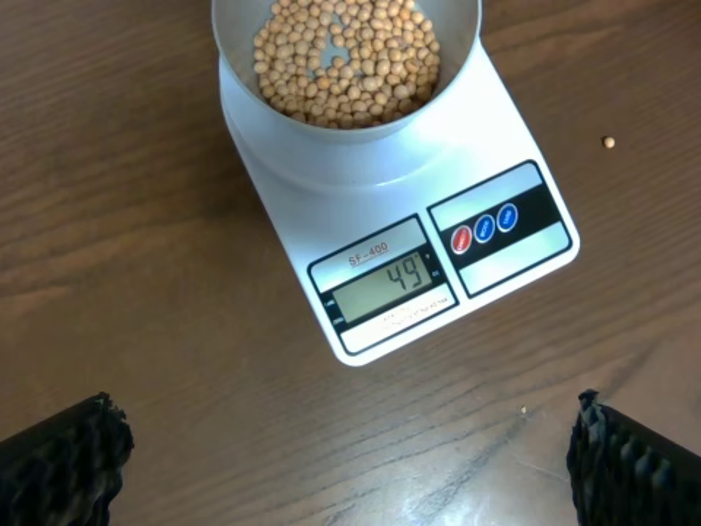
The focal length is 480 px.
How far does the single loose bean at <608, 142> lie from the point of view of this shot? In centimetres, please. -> 28.6
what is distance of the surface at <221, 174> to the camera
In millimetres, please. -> 285
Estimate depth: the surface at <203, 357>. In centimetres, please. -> 27.1
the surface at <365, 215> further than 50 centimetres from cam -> No
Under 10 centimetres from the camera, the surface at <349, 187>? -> No
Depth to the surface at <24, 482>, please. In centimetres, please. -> 7.0
